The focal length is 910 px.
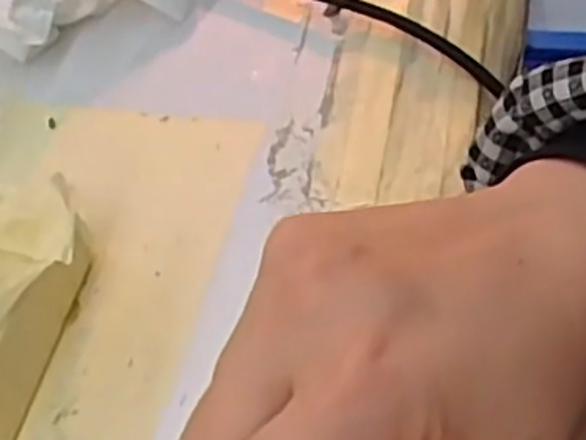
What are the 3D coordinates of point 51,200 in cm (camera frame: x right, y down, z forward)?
(-7.2, -0.6, 28.3)

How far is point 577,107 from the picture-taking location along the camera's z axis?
0.232 meters

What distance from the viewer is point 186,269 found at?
30.6 cm

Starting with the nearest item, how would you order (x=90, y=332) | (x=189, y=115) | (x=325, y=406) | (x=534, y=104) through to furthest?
1. (x=325, y=406)
2. (x=534, y=104)
3. (x=90, y=332)
4. (x=189, y=115)

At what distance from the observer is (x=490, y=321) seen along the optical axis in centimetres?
17.3

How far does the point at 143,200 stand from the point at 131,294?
1.41 inches

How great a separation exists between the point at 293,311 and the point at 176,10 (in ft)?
0.731

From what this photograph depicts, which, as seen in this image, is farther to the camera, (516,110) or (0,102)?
(0,102)

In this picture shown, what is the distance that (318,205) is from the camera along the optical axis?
31.4 centimetres

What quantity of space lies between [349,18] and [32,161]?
0.132 m

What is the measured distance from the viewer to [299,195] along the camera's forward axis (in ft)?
1.039

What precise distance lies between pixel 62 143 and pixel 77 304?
0.068m

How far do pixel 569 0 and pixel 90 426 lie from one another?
497 millimetres

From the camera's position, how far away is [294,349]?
0.176m

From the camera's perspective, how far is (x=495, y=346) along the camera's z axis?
17.1 centimetres

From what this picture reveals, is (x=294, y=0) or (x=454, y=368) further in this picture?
(x=294, y=0)

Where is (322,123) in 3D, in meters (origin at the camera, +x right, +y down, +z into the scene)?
(0.011, -0.036, 0.335)

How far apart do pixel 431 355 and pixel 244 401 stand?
0.040m

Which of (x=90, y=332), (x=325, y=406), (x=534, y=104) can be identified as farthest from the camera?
(x=90, y=332)

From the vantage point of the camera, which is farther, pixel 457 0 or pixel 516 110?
pixel 457 0

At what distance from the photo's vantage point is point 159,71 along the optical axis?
1.171ft

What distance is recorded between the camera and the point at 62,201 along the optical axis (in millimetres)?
281

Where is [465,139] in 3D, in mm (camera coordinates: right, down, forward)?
(63, -29, 324)
